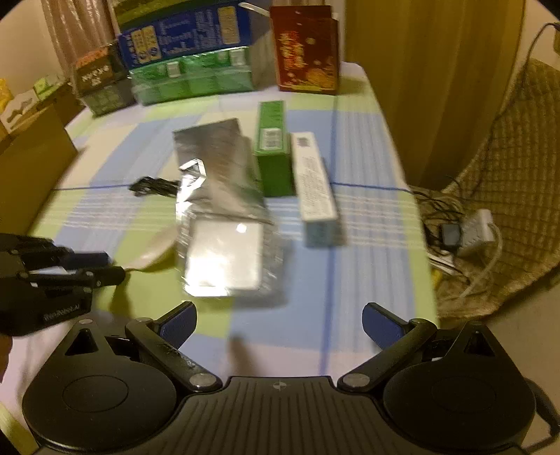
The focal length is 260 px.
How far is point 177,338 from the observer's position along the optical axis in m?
0.103

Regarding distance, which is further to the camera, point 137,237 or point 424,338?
point 137,237

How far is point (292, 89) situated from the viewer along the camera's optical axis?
0.411m

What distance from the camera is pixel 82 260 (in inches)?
7.93

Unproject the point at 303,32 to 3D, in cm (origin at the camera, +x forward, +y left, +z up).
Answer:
(30.4, -3.8, 32.3)

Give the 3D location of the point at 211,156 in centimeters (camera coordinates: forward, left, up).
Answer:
(23.9, 6.5, 8.4)

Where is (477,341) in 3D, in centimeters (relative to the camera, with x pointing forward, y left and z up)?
(6.7, -6.9, -3.4)

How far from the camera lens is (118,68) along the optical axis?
399mm

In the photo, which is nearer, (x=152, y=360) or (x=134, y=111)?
(x=152, y=360)

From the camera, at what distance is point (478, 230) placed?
0.455 meters

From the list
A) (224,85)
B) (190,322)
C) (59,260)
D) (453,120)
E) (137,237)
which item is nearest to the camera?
(190,322)

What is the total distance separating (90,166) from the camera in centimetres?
36.1

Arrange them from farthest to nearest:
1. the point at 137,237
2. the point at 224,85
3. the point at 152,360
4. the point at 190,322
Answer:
the point at 224,85
the point at 137,237
the point at 190,322
the point at 152,360

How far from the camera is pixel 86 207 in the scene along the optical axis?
0.987ft

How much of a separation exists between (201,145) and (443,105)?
2.223ft

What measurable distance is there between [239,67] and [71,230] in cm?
38.1

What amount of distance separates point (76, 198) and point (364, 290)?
1.364 ft

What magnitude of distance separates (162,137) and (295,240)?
0.971 feet

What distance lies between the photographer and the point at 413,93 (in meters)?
0.549

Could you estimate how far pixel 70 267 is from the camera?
18.6cm

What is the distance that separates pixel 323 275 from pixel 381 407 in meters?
0.169

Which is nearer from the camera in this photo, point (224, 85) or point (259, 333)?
point (259, 333)

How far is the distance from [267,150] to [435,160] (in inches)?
28.64
